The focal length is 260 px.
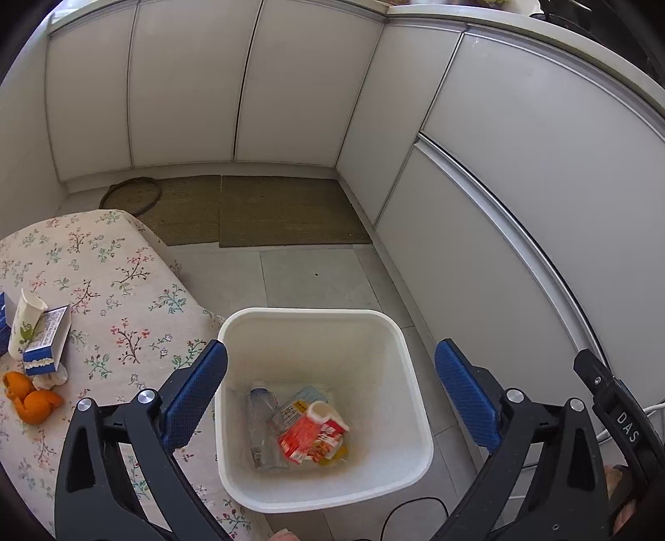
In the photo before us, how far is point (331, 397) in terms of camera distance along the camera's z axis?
18.87 inches

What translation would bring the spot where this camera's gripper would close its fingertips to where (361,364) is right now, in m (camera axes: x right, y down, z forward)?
(0.045, 0.109, 0.251)

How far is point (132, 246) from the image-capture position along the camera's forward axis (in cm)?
28.8

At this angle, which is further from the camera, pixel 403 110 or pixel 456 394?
pixel 403 110

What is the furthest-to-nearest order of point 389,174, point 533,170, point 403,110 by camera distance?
point 389,174 > point 403,110 > point 533,170

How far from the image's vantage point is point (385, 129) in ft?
2.126

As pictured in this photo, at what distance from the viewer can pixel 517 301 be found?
34.4 centimetres

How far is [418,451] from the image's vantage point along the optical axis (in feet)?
0.755

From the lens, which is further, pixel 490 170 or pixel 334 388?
pixel 334 388

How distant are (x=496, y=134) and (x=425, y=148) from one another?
0.198 metres

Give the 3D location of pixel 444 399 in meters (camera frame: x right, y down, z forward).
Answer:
(0.281, 0.319, 0.544)

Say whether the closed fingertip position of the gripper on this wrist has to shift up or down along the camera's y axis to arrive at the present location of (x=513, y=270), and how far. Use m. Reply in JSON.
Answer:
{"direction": "up", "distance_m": 0.038}

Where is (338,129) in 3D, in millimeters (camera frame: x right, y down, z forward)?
(22, -527, 846)

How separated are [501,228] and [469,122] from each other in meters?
0.222

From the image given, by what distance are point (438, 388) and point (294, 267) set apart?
19.64 inches

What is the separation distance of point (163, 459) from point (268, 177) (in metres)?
1.026

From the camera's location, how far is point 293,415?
402 millimetres

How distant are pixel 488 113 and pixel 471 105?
0.051 meters

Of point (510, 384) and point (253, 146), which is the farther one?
point (253, 146)

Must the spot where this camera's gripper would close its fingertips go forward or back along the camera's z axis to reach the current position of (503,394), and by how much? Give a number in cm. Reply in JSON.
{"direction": "back", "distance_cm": 6.7}

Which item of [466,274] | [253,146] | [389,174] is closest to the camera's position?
[466,274]

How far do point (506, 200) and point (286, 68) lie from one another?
0.731 metres

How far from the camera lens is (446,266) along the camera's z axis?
50.2 cm

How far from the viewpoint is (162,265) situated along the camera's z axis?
29.5 centimetres

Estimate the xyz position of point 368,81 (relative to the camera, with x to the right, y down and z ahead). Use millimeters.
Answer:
(122, -640, 684)

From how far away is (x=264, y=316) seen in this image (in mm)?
285

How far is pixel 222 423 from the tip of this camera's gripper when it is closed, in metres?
0.159
